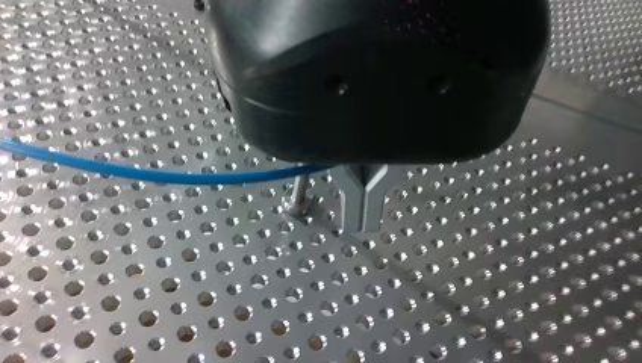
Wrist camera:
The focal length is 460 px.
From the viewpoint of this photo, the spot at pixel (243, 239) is 27 centimeters away.
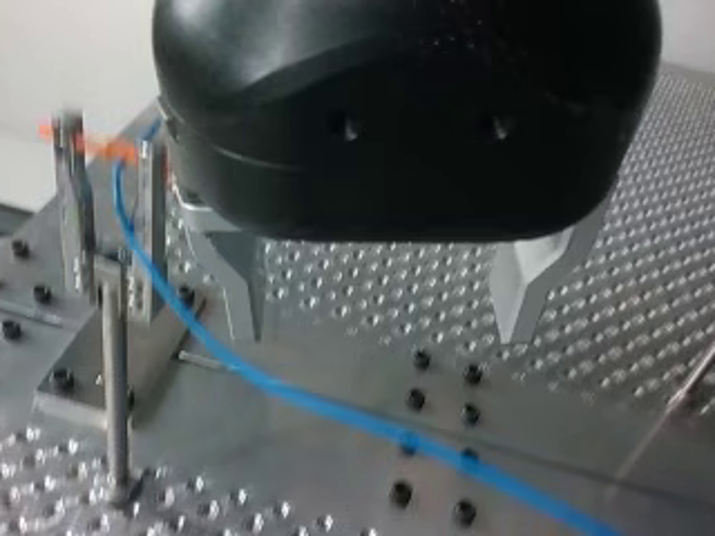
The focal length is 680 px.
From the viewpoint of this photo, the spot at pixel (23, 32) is 160 centimeters away.
